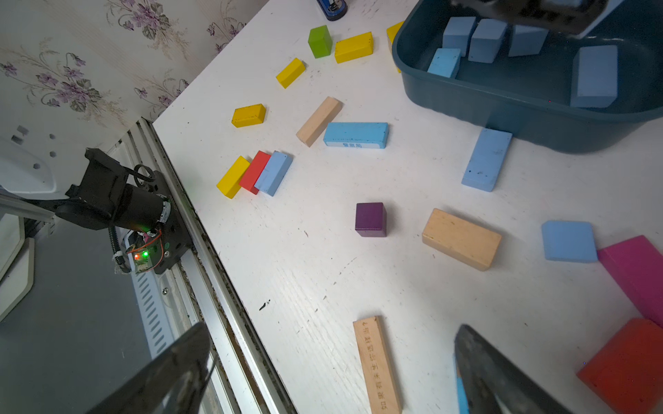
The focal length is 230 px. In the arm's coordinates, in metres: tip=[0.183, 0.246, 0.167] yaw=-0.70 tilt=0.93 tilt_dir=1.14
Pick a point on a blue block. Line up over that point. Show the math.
Blue block: pixel (489, 154)
Where the gripper would land: (387, 325)
Error right in the picture ≈ 0.120 m
Error up in the picture ≈ 0.153 m
Picture right, in the arm's axes = (cos(yaw), sin(yaw)) = (cos(-0.70), sin(-0.70)) = (0.765, -0.644)
Picture up, in the arm's axes = (-sin(yaw), cos(yaw)) = (0.644, 0.765)
Move = error right × picture right + error up × picture up = 0.120 × (0.765, -0.644) + 0.153 × (0.644, 0.765) = (0.190, 0.040) m
Target = tip + move = (0.183, 0.246) + (0.190, 0.040) = (0.373, 0.286) m
Length of the move = √(0.190² + 0.040²) = 0.194 m
Lined up to begin with (within 0.02 m)? 0.194 ≥ 0.02, so no
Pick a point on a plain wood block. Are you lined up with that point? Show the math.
Plain wood block: pixel (454, 236)
Where the gripper would land: (387, 325)
Error right in the picture ≈ 0.071 m
Error up in the picture ≈ 0.071 m
Picture right, in the arm's axes = (cos(yaw), sin(yaw)) = (cos(-0.70), sin(-0.70)) = (0.765, -0.644)
Picture up, in the arm's axes = (-sin(yaw), cos(yaw)) = (0.644, 0.765)
Move = error right × picture right + error up × picture up = 0.071 × (0.765, -0.644) + 0.071 × (0.644, 0.765) = (0.100, 0.009) m
Target = tip + move = (0.183, 0.246) + (0.100, 0.009) = (0.283, 0.255) m
Length of the move = √(0.100² + 0.009²) = 0.100 m
Lined up (within 0.02 m)? 0.100 ≥ 0.02, so no
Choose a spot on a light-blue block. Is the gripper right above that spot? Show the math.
Light-blue block: pixel (569, 245)
Where the gripper would land: (387, 325)
Error right in the picture ≈ 0.158 m
Error up in the picture ≈ 0.060 m
Picture right, in the arm's axes = (cos(yaw), sin(yaw)) = (cos(-0.70), sin(-0.70)) = (0.765, -0.644)
Picture up, in the arm's axes = (-sin(yaw), cos(yaw)) = (0.644, 0.765)
Move = error right × picture right + error up × picture up = 0.158 × (0.765, -0.644) + 0.060 × (0.644, 0.765) = (0.160, -0.056) m
Target = tip + move = (0.183, 0.246) + (0.160, -0.056) = (0.343, 0.190) m
Length of the move = √(0.160² + (-0.056)²) = 0.170 m
Lined up (within 0.02 m)? 0.170 ≥ 0.02, so no
